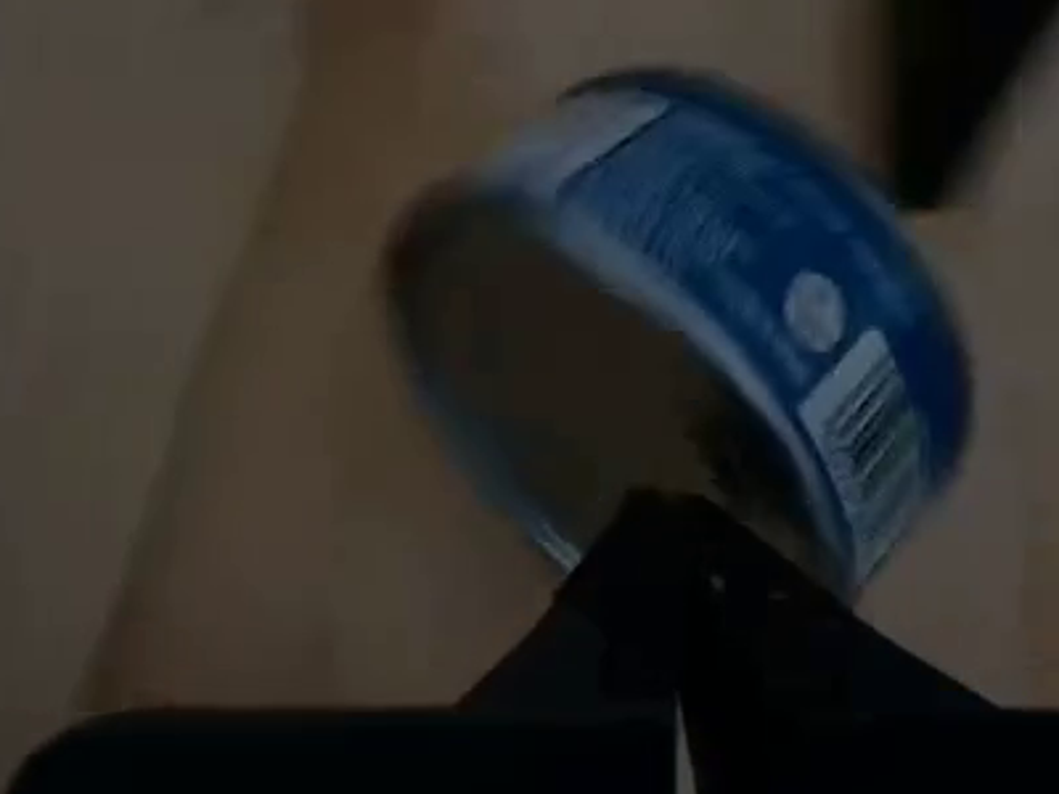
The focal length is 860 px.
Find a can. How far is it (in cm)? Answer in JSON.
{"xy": [679, 329], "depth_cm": 9.2}
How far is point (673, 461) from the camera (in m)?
0.11
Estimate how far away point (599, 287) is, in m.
0.10
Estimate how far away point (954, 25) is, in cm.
10.2
